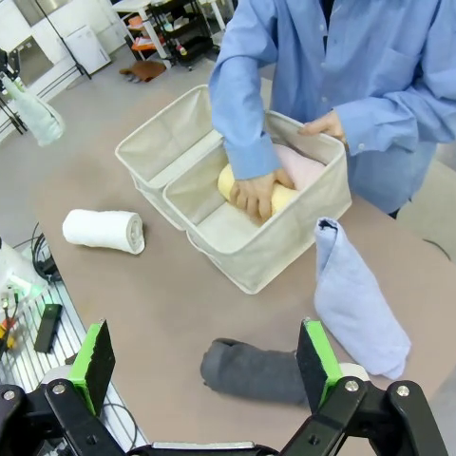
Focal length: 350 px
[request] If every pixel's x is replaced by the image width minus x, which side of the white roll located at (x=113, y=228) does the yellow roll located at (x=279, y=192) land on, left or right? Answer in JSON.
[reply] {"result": "left"}
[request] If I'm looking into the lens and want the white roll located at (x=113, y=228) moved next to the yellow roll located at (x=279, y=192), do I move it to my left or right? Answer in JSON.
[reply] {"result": "left"}
